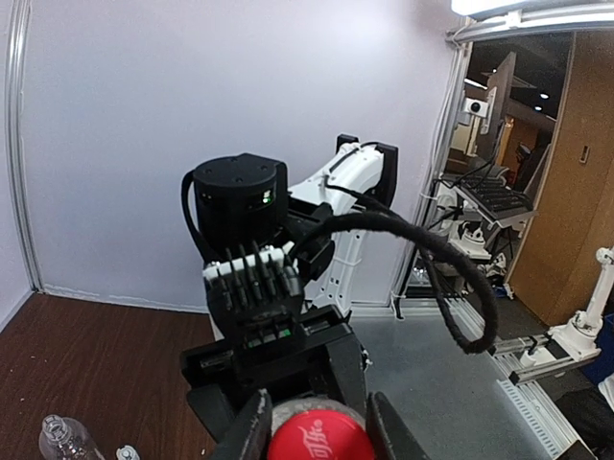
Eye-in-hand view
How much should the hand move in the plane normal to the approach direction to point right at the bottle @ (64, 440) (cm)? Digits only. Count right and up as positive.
-28.0, -21.3

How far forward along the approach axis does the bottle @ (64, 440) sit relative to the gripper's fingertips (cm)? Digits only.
5.6

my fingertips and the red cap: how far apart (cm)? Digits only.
2.1

